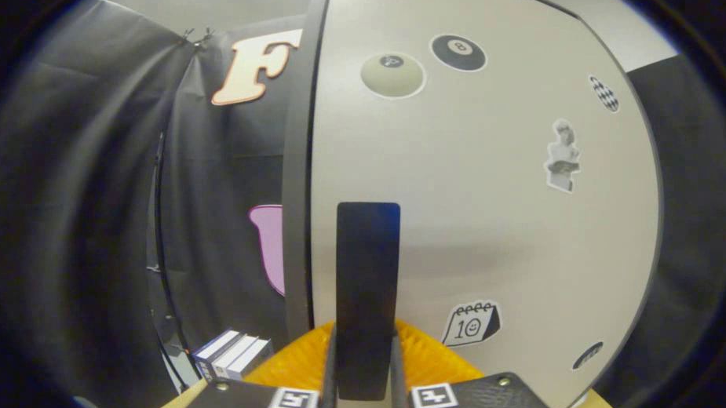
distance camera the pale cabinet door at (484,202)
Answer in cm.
14.4
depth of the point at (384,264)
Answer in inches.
4.4
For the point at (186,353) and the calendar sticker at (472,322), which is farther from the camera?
point at (186,353)
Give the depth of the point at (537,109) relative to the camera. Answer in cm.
14.3
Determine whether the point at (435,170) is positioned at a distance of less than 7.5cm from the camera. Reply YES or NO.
NO
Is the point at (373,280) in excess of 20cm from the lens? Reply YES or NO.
NO
